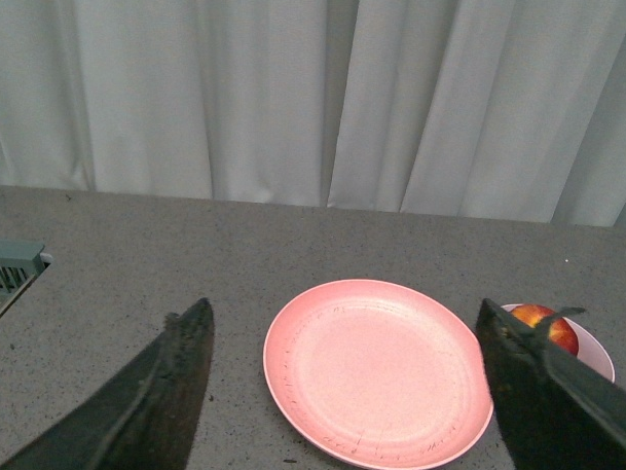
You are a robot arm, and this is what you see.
Question: depth from camera for the plate at <377, 370>
Give it in inches.
Answer: 16.7 inches.

Question: How far across, left or right, is the plate at <377, 370> from the jaws in inches?
Answer: Right 2.7 inches.

Question: Forward gap along the gripper's axis between gripper tips and the bowl at <593, 350> in inches?
Answer: 8.9 inches.

Question: I'm aiming for the bowl at <593, 350>: left or right from here?
Answer: Right.

